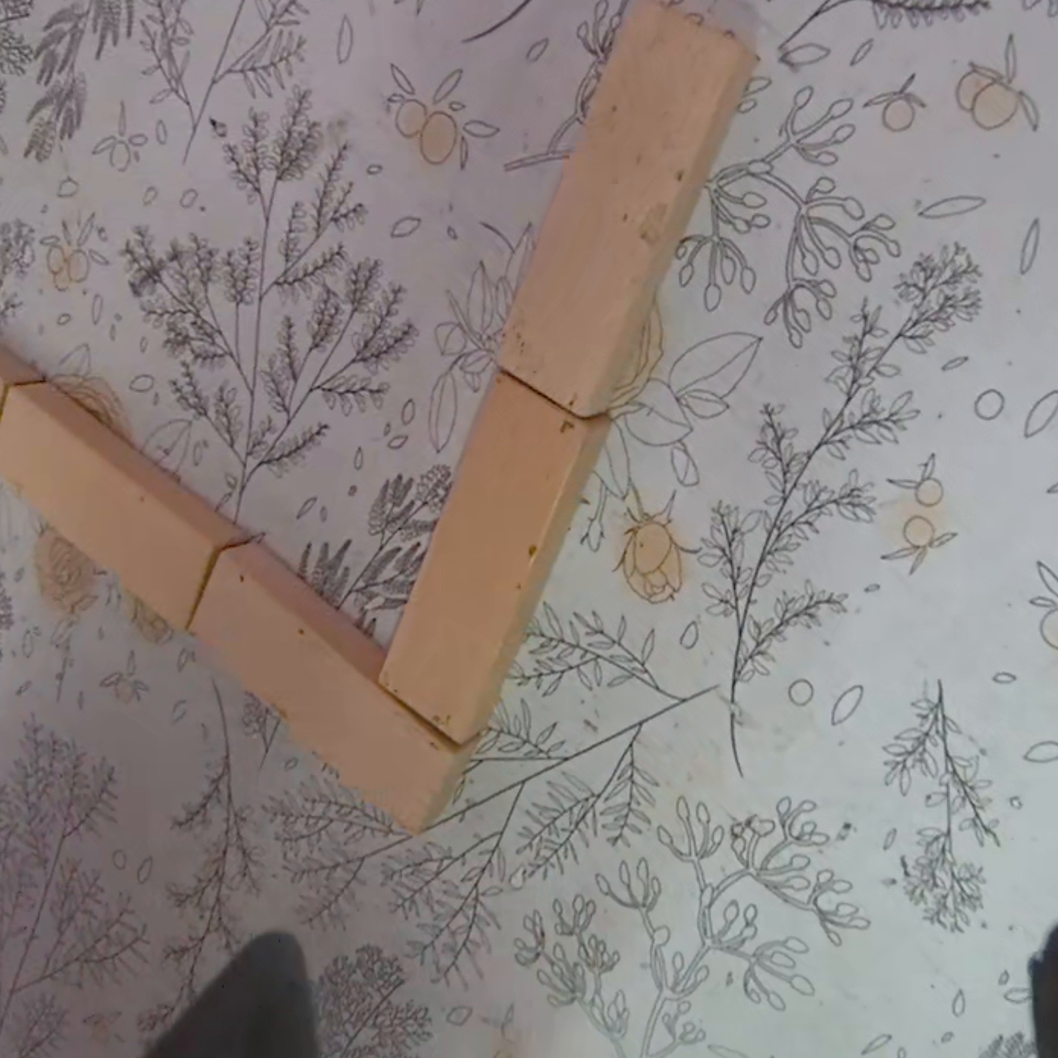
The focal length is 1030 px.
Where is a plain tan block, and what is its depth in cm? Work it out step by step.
Location: (679, 69)
Opposite edges: (561, 183), (681, 235)
Size in the image = √((681 − 561)² + (235 − 183)²) = 131 px
Physical size ≈ 3.2 cm
Distance = focal length × physical size / size in the image = 1030 × 3.2 / 131 = 25.2 cm
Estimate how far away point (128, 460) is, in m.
0.316
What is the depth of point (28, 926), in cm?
36.4
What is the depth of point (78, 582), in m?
0.340
